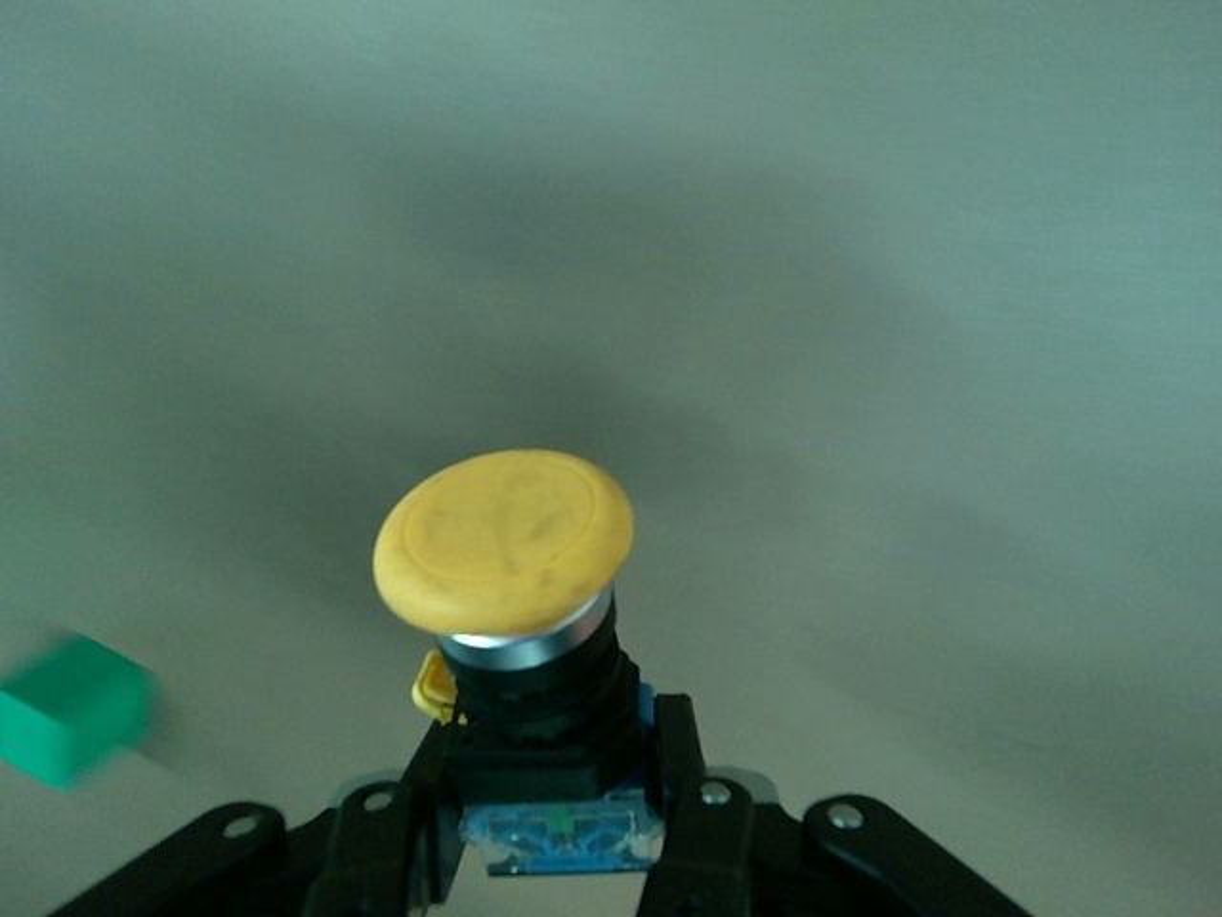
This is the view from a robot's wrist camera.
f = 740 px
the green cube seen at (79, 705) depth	39.7 centimeters
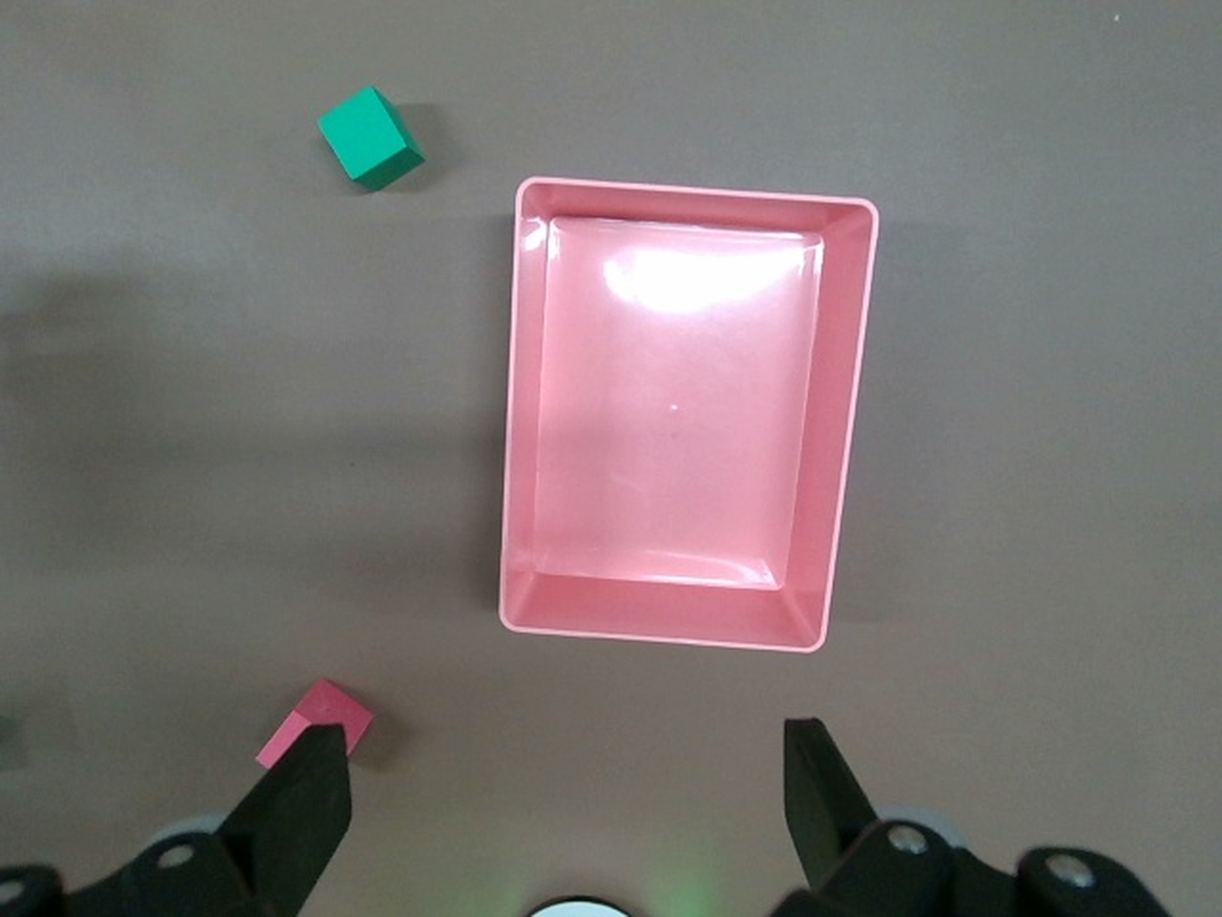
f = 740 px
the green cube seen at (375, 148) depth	53.5 centimeters
